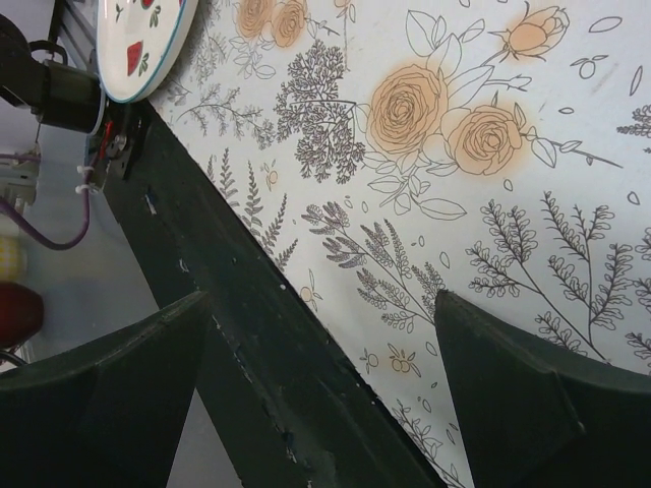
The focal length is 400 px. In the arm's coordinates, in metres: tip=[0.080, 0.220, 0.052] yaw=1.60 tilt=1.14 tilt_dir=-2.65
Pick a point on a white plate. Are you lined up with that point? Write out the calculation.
White plate: at (140, 33)
Where the gripper would land if lowered vertically: (387, 296)
Offset right in the picture ≈ -0.259 m
Offset up in the picture ≈ 0.232 m
Picture right, in the arm's axes = (cos(yaw), sin(yaw)) = (cos(1.60), sin(1.60)) = (-0.029, 1.000)
Picture up, in the arm's axes = (-sin(yaw), cos(yaw)) = (-1.000, -0.029)
Move = offset right × picture right + offset up × picture up = -0.259 × (-0.029, 1.000) + 0.232 × (-1.000, -0.029) = (-0.224, -0.266) m
Target = tip + move = (0.080, 0.220) + (-0.224, -0.266) = (-0.144, -0.046) m
Length of the move = √((-0.224)² + (-0.266)²) = 0.348 m
Lined up (within 0.02 m)? 0.348 ≥ 0.02, so no
